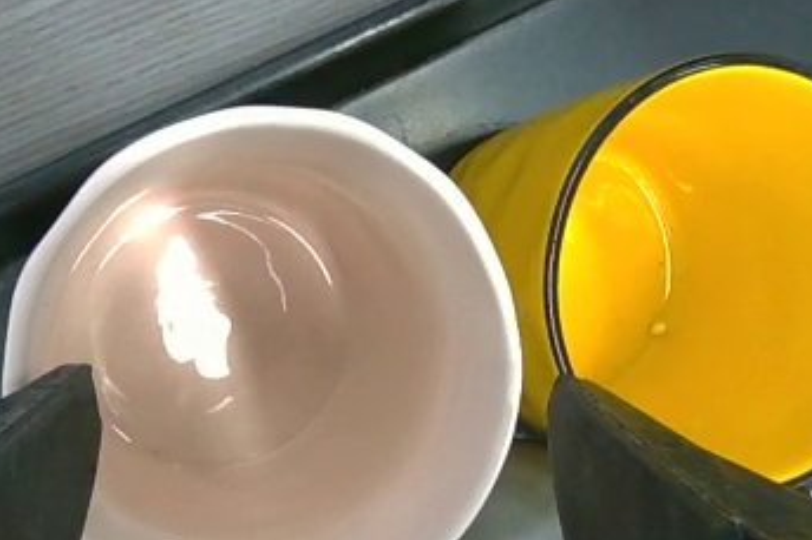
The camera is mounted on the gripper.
Q: From the camera's view, can you rule out the yellow cup located at 735,267 being to the left of the pink cup located at 274,361?
A: Yes.
Q: Suppose the robot picks up the yellow cup located at 735,267, then the pink cup located at 274,361. Which way does its hand move between the picks, left or right?
A: Left.
